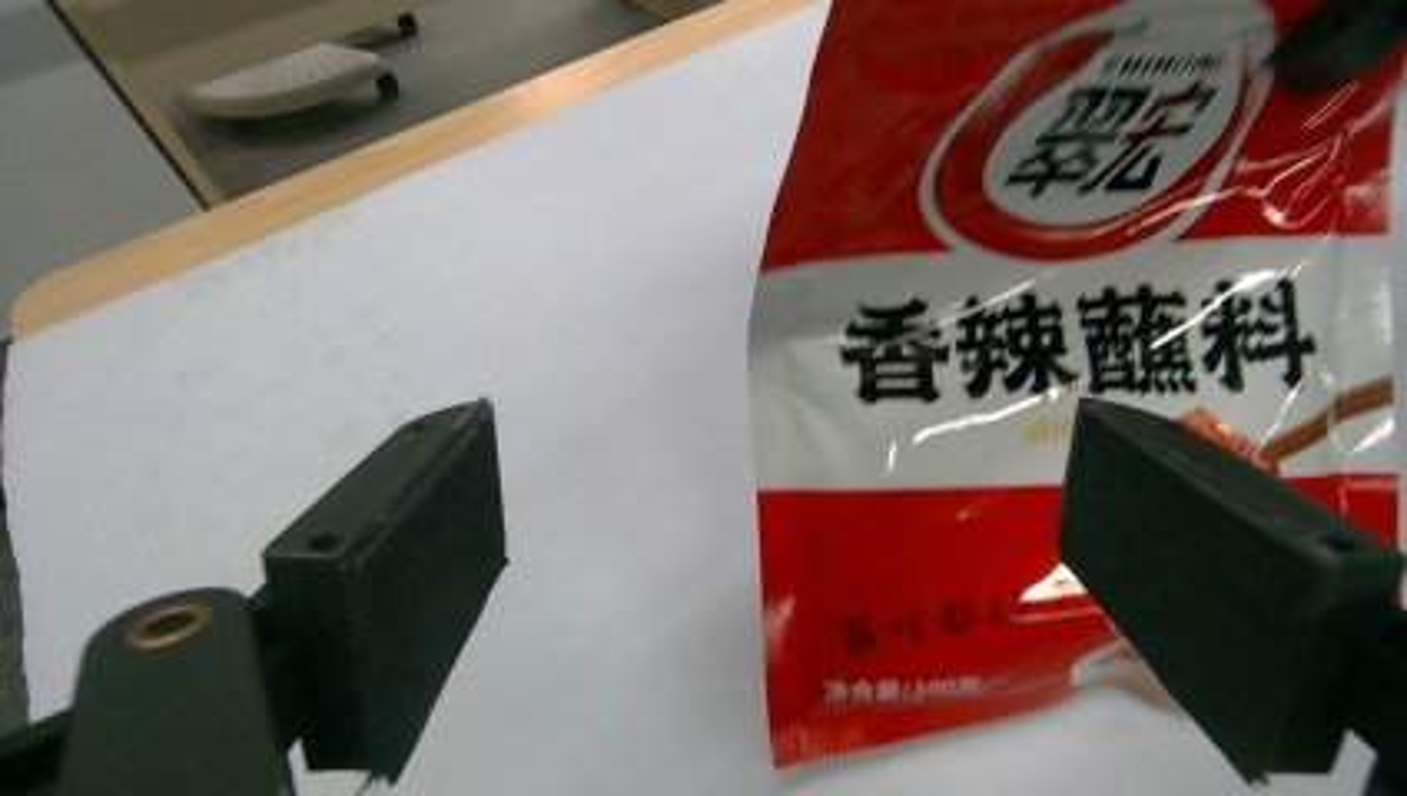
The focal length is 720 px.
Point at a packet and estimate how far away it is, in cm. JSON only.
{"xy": [1083, 217], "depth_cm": 16.9}
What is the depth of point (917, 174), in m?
0.163
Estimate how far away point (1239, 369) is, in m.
0.167
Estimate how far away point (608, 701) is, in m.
0.200
